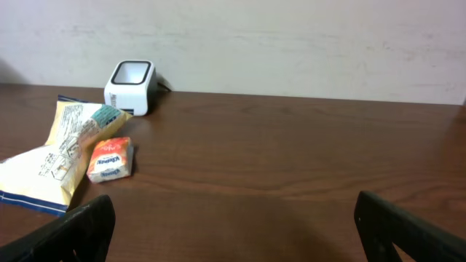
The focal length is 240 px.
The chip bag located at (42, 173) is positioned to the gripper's left.
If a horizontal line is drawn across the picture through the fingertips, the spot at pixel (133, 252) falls below it.
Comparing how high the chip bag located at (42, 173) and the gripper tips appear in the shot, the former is higher.
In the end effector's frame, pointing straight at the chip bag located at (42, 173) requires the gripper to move down.
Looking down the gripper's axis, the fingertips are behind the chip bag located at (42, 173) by 16.0 centimetres.
